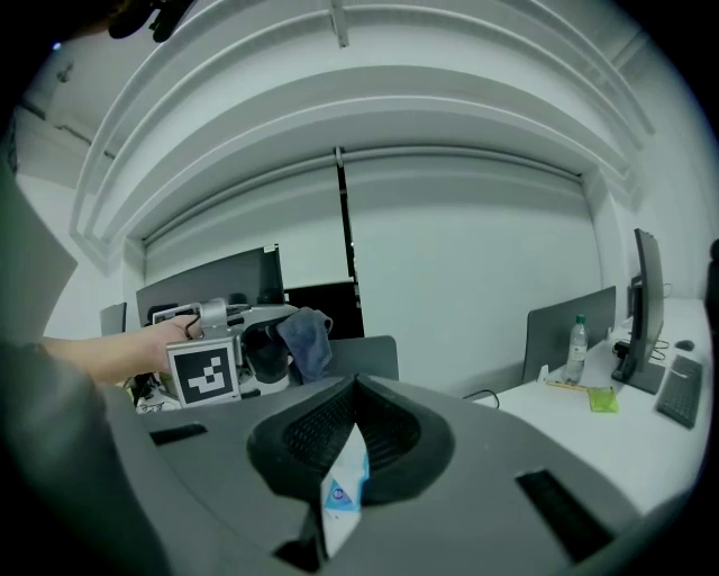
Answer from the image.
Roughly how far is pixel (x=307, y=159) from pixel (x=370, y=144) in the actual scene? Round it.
12 in
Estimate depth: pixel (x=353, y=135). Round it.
22 in
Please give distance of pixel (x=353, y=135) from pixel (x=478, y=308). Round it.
35 in
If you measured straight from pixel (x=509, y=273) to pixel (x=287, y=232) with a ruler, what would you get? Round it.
40 in
